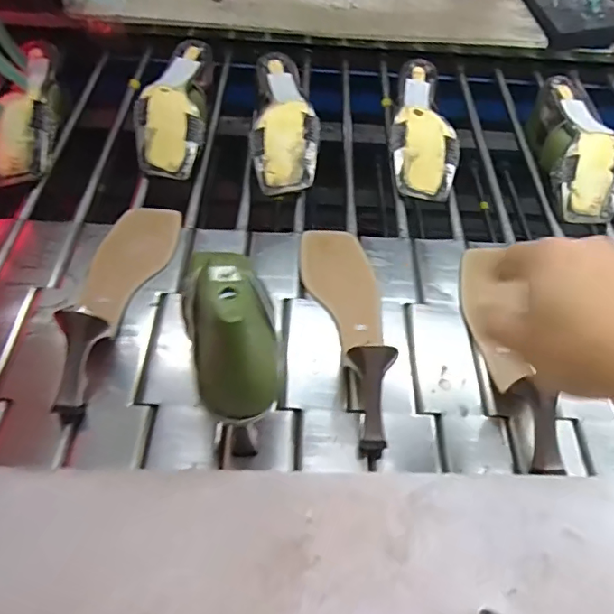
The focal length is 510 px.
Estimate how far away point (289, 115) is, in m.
0.62
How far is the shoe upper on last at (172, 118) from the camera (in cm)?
67.2
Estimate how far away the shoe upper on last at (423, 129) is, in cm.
67.3
